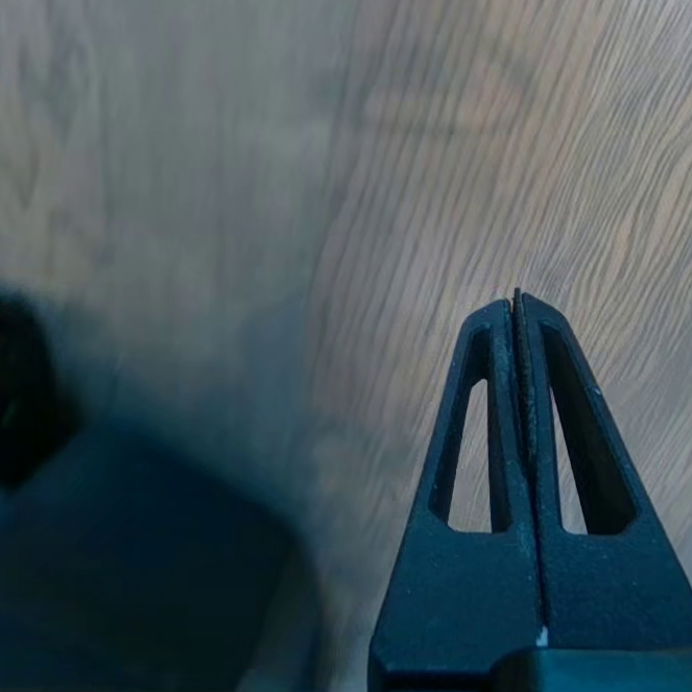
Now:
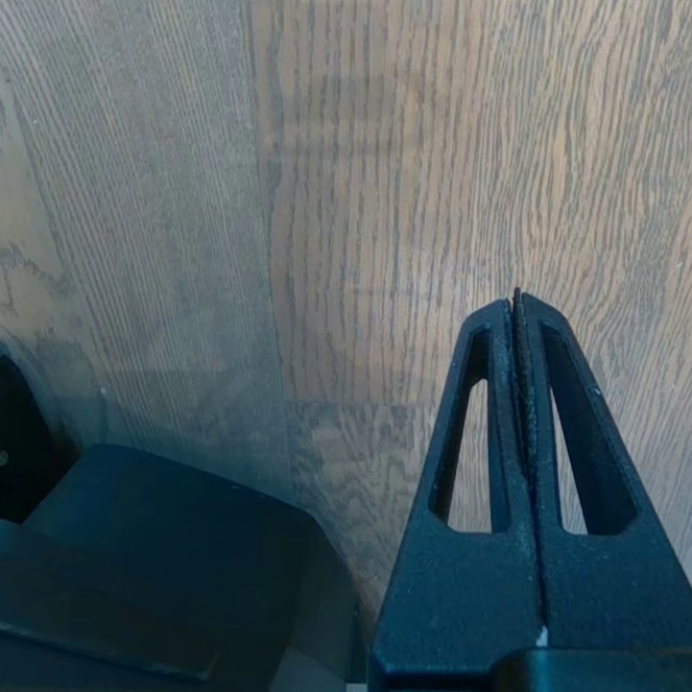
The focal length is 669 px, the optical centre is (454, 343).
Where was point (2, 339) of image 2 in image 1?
[33, 296]
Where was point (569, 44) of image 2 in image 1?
[657, 141]
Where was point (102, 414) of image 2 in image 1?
[113, 385]
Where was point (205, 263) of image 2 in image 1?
[249, 266]
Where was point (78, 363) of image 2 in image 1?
[101, 333]
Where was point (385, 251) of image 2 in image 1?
[429, 293]
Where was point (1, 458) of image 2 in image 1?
[6, 419]
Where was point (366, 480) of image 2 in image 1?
[357, 502]
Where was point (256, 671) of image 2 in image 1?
[217, 686]
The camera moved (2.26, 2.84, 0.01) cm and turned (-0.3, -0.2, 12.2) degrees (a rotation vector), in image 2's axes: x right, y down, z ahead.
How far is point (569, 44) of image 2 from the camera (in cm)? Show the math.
Same point in image 1: (657, 141)
Lens distortion: small
Without the rotation = (657, 141) rotated by (0.3, 0.2, -12.2) degrees = (612, 98)
Disparity in y = 98 - 44 = 54 px
Pixels from centre = 98 - 343 = -245 px
Depth = (focal length · move down - pixels from centre · move ahead) / disparity = (669 · 2.84 - (-245) · 0.01) / 54 = (1899.96 - (-2.45)) / 54 = 1902.41 / 54 = 35.2 cm
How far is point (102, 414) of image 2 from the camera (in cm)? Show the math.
Same point in image 1: (113, 385)
Lens distortion: small
Without the rotation = (113, 385) rotated by (0.3, 0.2, -12.2) degrees = (132, 452)
Disparity in y = 452 - 414 = 38 px
Pixels from centre = 452 - 343 = 109 px
Depth = (focal length · move down - pixels from centre · move ahead) / disparity = (669 · 2.84 - 109 · 0.01) / 38 = (1899.96 - 1.09) / 38 = 1898.87 / 38 = 50.0 cm
